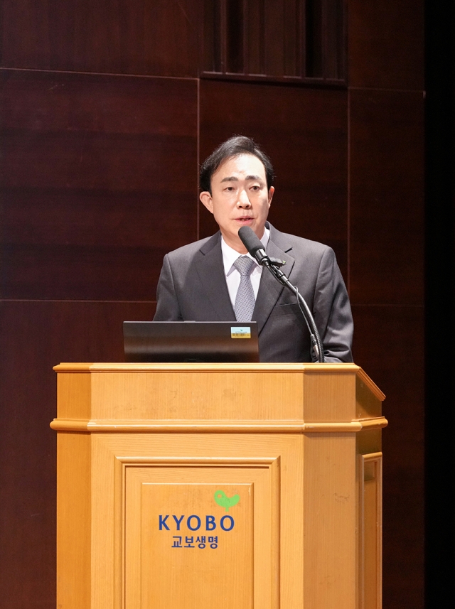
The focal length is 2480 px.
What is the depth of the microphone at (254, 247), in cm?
587.1
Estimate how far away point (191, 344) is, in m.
5.617
